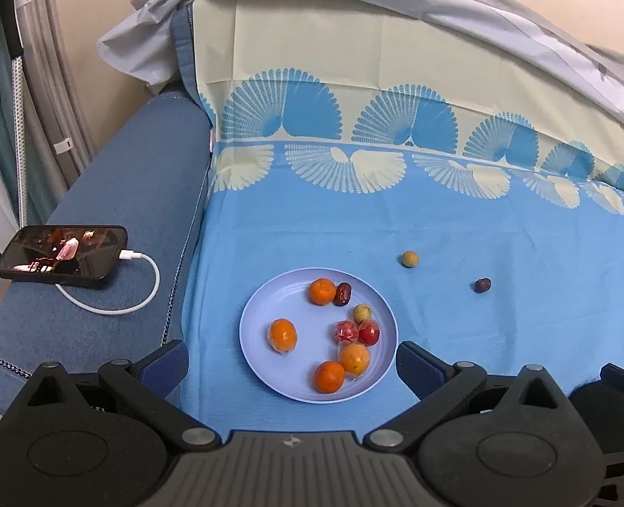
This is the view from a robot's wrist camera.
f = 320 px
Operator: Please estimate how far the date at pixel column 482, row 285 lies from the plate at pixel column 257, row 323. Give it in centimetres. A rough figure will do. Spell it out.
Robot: Thirty-six centimetres
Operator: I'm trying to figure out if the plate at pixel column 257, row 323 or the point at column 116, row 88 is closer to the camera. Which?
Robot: The plate at pixel column 257, row 323
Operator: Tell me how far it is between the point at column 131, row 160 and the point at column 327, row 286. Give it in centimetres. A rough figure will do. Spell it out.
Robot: Thirty-five centimetres
